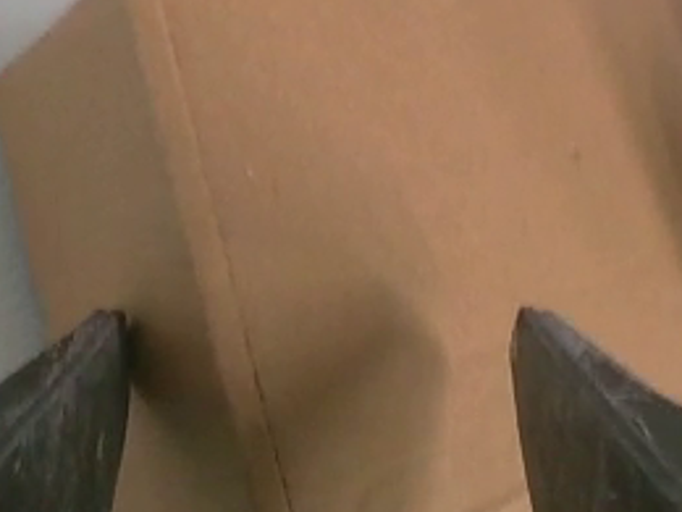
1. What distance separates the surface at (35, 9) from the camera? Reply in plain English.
From where the picture was taken, the surface at (35, 9) is about 18 cm away.
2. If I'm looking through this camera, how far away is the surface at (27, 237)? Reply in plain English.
The range from the camera to the surface at (27, 237) is 17 cm.
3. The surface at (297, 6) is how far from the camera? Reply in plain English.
Measured from the camera, the surface at (297, 6) is 15 cm away.
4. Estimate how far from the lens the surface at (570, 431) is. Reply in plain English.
The distance between the lens and the surface at (570, 431) is 12 cm.
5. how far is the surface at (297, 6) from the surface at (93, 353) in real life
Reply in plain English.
The real-world distance between the surface at (93, 353) and the surface at (297, 6) is approximately 6 cm.
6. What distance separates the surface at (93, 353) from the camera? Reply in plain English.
In camera coordinates, the surface at (93, 353) has a depth of 13 cm.
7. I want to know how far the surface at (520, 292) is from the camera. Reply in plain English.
Along the camera's viewing axis, the surface at (520, 292) is 17 cm out.
